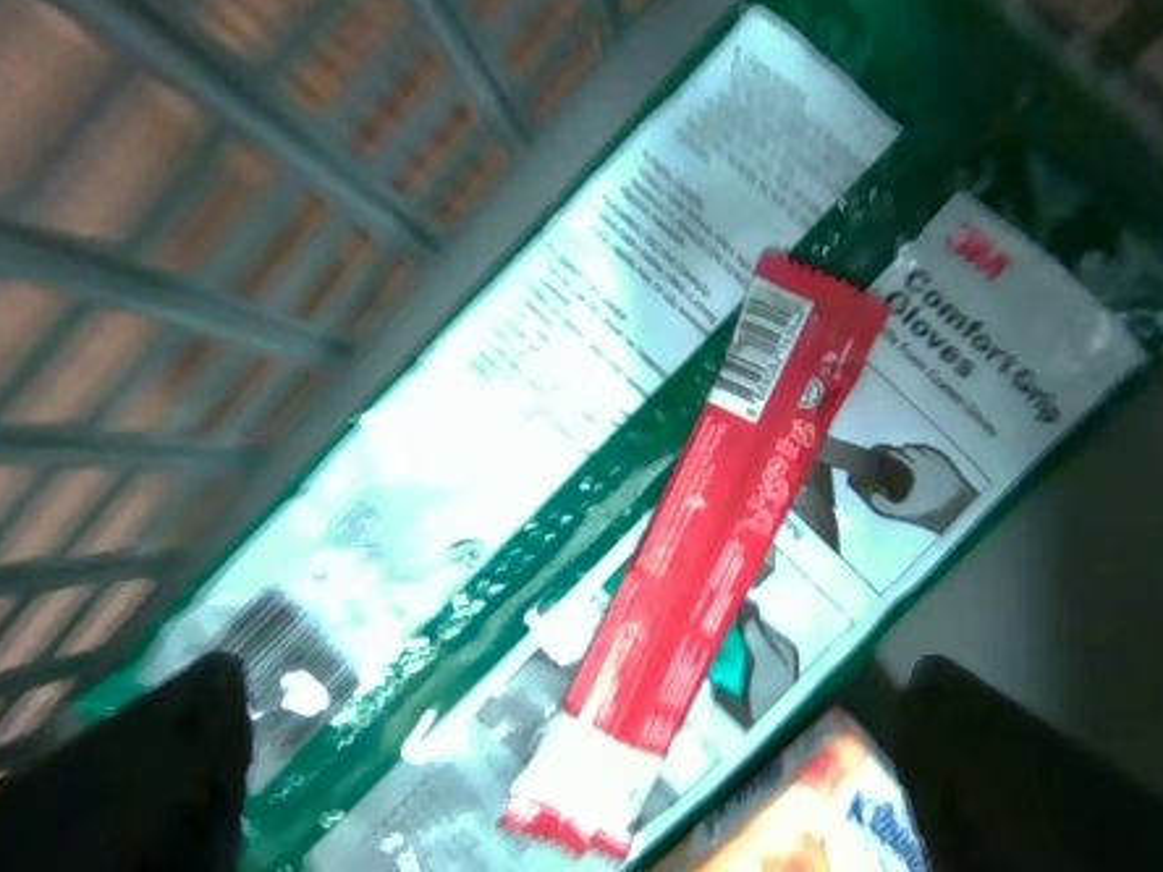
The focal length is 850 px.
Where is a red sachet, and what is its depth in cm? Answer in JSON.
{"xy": [808, 326], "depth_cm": 20.7}
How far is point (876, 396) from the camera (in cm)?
20.8
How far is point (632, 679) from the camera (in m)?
0.208
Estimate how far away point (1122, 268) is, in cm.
20.6
